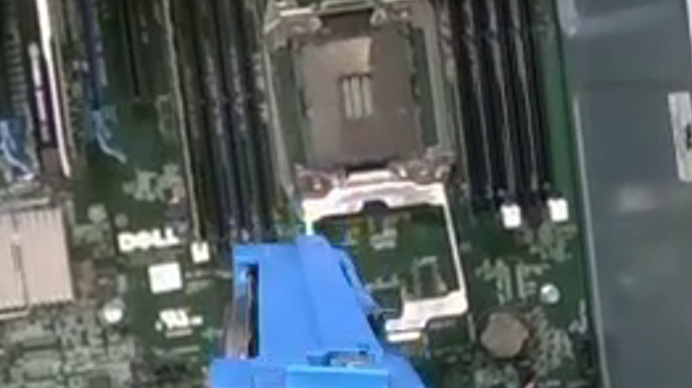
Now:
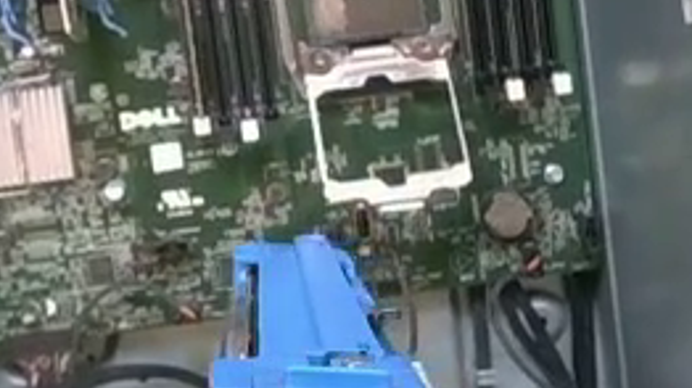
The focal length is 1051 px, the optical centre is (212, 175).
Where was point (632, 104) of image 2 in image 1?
[626, 226]
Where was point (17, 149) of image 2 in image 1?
[16, 270]
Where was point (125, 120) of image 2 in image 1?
[124, 241]
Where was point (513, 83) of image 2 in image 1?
[509, 208]
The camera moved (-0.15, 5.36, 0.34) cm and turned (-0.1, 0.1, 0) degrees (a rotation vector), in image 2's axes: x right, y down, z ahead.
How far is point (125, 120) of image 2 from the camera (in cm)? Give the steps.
Match in image 1: (124, 241)
Lens distortion: small
Corrected for the turn = (124, 241) rotated by (0.1, -0.1, 0) degrees = (122, 239)
Disparity in y = 239 - 120 = 119 px
Pixels from centre = 239 - 175 = 64 px
Depth = (focal length * move down - pixels from centre * move ahead) / disparity = (1051 * 5.36 - 64 * 0.34) / 119 = (5633.36 - 21.76) / 119 = 5611.6 / 119 = 47.2 cm
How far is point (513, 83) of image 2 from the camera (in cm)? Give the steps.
Match in image 1: (509, 208)
Lens distortion: small
Corrected for the turn = (509, 208) rotated by (0.1, -0.1, 0) degrees = (507, 206)
Disparity in y = 206 - 83 = 123 px
Pixels from centre = 206 - 175 = 31 px
Depth = (focal length * move down - pixels from centre * move ahead) / disparity = (1051 * 5.36 - 31 * 0.34) / 123 = (5633.36 - 10.54) / 123 = 5622.82 / 123 = 45.7 cm
